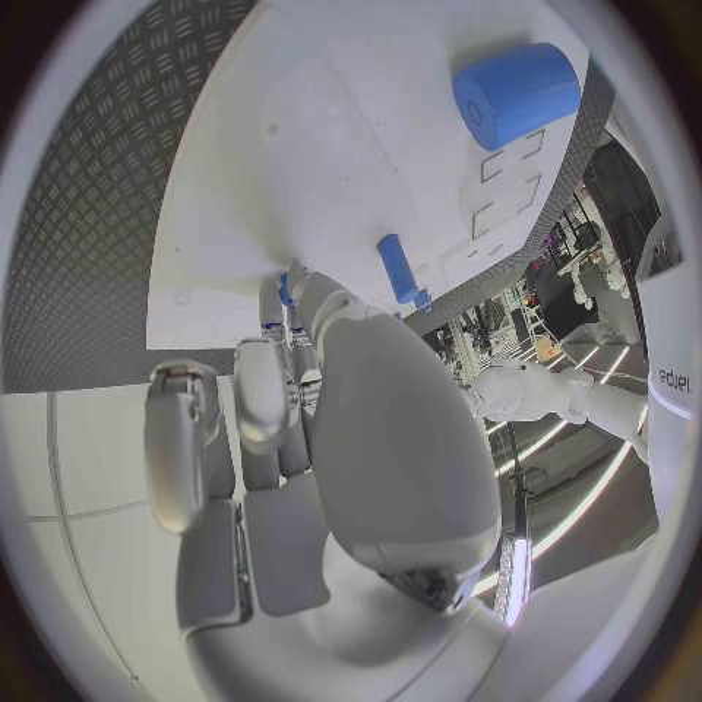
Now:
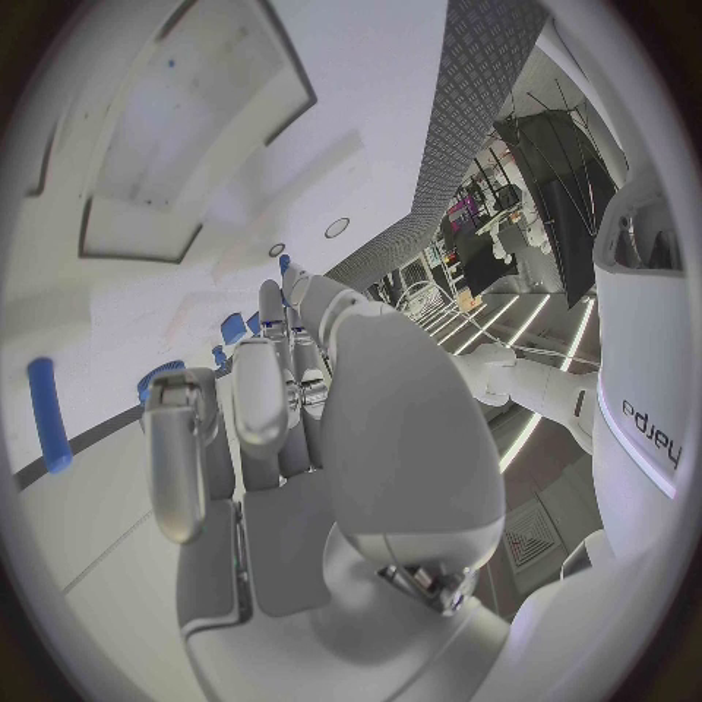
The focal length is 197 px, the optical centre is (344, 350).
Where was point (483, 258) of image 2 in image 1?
[563, 301]
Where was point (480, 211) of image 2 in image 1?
[561, 250]
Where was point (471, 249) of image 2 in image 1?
[552, 291]
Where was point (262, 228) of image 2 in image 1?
[477, 239]
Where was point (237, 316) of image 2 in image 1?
[425, 292]
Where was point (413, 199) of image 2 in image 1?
[526, 239]
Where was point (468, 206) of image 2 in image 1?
[549, 245]
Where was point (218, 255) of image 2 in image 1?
[457, 244]
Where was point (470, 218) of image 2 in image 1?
[551, 258]
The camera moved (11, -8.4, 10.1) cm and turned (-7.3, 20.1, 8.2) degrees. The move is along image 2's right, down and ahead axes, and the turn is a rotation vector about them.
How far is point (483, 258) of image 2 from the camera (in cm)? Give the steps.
In image 1: (563, 301)
Lens distortion: too large to triangulate
Depth ~ 213.7 cm
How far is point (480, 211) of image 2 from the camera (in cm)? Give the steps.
In image 1: (561, 250)
Lens distortion: too large to triangulate
Depth ~ 161.3 cm
